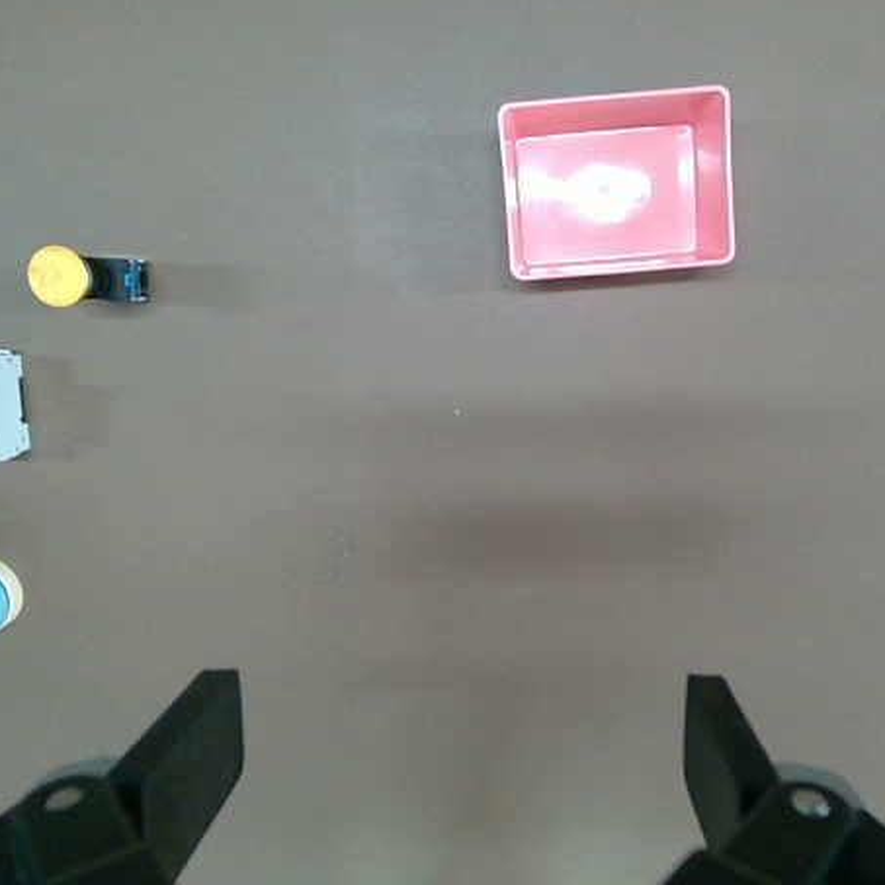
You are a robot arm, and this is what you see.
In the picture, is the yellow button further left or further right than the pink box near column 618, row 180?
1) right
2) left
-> 2
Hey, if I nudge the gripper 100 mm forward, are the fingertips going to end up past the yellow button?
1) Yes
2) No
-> 2
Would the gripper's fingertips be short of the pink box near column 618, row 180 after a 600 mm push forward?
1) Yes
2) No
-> 2
